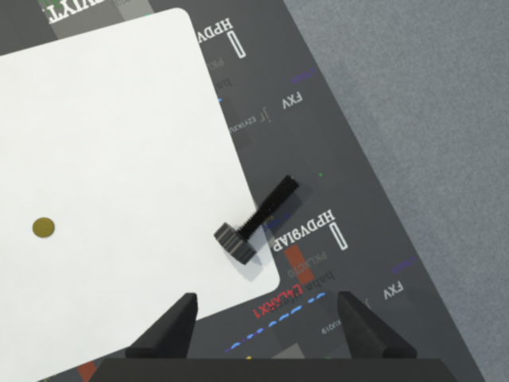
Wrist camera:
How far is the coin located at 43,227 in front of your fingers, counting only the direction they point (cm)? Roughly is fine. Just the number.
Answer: 14
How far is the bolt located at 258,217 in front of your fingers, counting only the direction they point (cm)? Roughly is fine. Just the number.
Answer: 14
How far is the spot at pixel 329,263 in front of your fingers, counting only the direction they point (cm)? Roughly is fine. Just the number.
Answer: 16
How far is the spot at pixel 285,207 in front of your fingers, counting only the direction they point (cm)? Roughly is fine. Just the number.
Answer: 17
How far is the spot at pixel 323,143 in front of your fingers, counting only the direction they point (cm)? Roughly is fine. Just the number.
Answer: 20
